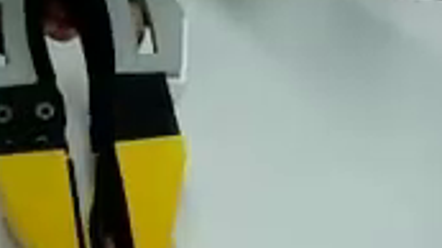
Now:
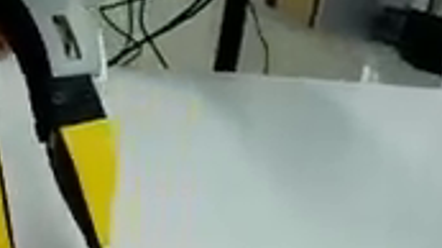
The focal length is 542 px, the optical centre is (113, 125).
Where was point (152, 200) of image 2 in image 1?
hidden
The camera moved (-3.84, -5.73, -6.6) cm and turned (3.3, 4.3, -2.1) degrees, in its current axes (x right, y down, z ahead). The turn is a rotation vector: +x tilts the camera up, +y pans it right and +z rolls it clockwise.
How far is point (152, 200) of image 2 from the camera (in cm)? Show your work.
In image 1: hidden, so can't triangulate
Depth by eye ≈ 36.5 cm
